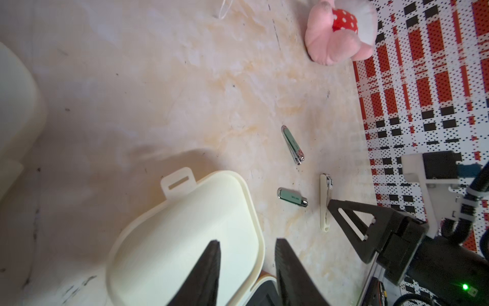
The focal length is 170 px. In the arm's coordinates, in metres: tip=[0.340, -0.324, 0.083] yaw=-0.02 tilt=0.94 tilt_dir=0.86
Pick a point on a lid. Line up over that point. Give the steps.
Lid: at (185, 238)
Going straight down, the gripper lands at: (196, 229)
Offset right in the picture ≈ -0.009 m
Offset up in the picture ≈ -0.005 m
Picture right, in the arm's axes = (cos(yaw), sin(yaw)) = (cos(-0.02), sin(-0.02)) = (1.000, -0.020)
Picture up, in the arm's axes = (-sin(yaw), cos(yaw)) = (0.020, 1.000)
Move = offset right * picture right + offset up * picture up = -0.009 * (1.000, -0.020) + (-0.005) * (0.020, 1.000) = (-0.009, -0.005) m
New position = tip + move = (0.340, -0.324) + (-0.009, -0.005) = (0.331, -0.329) m
Length of the move = sqrt((-0.009)^2 + (-0.005)^2) = 0.010 m
Lined up before the move (within 0.02 m)? 0.010 < 0.02, so yes
